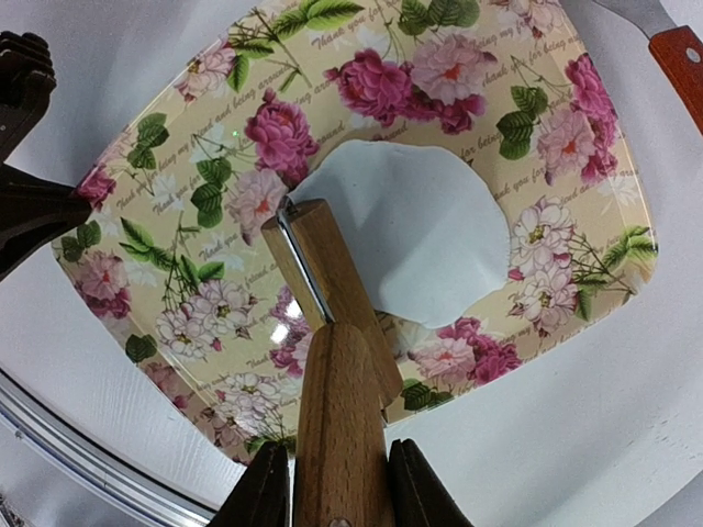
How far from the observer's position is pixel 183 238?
187 mm

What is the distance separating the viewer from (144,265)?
196 millimetres

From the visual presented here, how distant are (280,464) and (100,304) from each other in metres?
0.18

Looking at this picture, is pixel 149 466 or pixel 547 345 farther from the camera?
pixel 149 466

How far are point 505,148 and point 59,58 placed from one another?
24.9cm

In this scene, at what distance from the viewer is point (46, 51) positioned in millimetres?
85

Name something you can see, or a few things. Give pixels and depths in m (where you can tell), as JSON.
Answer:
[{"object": "roller", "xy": [335, 362], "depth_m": 0.122}, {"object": "red-brown handle", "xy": [680, 53]}, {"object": "dough", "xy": [428, 237], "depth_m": 0.172}]

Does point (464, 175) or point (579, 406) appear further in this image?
point (579, 406)

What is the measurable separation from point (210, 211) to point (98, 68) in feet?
0.35

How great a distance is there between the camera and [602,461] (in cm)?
22.8

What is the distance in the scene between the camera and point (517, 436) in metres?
0.22

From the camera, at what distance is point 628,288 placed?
6.38 inches

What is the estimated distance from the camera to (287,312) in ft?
0.65

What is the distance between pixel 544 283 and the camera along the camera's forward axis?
17.8cm

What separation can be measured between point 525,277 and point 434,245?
52mm

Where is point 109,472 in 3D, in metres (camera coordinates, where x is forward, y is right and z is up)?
(0.284, -0.230, -0.204)

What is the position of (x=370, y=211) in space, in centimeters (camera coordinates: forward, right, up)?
(16.9, 1.2, 2.4)

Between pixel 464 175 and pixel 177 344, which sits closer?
pixel 464 175
